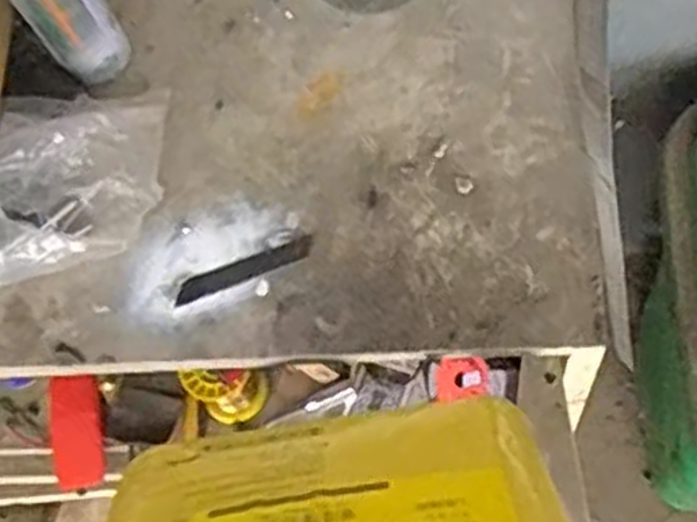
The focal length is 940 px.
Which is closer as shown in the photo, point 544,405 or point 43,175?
point 544,405

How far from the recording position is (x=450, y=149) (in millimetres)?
657

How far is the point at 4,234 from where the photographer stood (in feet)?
2.066

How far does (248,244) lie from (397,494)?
0.454 metres

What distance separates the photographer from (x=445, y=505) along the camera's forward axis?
0.202 m

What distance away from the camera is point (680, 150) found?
2.920 ft

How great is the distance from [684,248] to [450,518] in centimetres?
72.0

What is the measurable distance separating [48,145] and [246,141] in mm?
131

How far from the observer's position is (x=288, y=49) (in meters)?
0.711

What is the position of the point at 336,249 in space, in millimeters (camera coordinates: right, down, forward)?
(-7, -8, 638)

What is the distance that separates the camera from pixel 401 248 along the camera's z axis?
2.075 ft

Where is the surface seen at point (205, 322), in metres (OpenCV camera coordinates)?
(-0.093, 0.040, 0.631)

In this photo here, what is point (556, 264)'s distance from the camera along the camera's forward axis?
23.99 inches

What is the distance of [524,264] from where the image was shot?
61.3cm

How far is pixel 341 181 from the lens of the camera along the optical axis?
65.9 cm

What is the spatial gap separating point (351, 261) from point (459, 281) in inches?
2.91

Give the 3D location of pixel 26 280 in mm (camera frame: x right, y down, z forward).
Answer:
(-210, 13, 643)

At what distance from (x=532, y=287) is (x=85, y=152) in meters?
0.316

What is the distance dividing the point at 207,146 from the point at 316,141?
0.076 metres

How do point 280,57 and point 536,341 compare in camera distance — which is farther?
point 280,57
